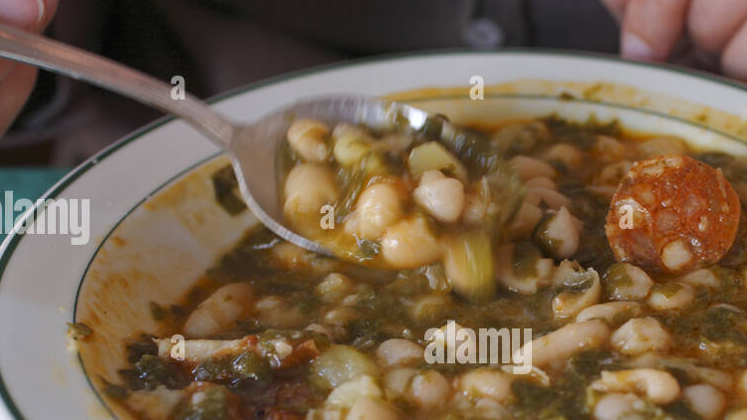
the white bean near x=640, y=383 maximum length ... 20 mm
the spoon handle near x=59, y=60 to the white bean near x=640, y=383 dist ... 174 mm
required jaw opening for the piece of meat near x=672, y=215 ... 31 mm
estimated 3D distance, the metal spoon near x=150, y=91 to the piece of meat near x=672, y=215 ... 143 mm
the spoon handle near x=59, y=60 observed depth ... 423 mm
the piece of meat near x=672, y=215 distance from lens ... 432 mm
